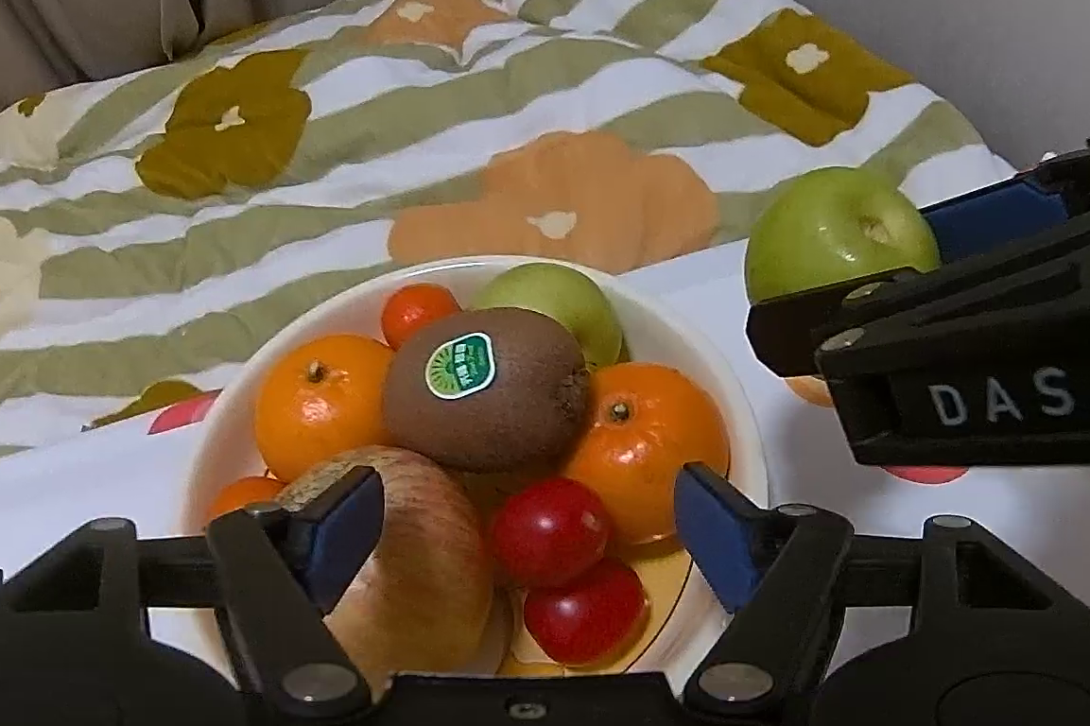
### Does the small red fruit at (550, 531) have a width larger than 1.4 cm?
yes

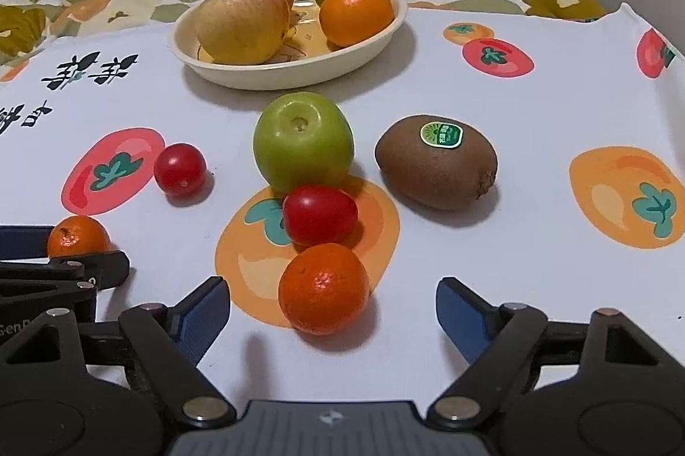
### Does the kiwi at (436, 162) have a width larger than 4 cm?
yes

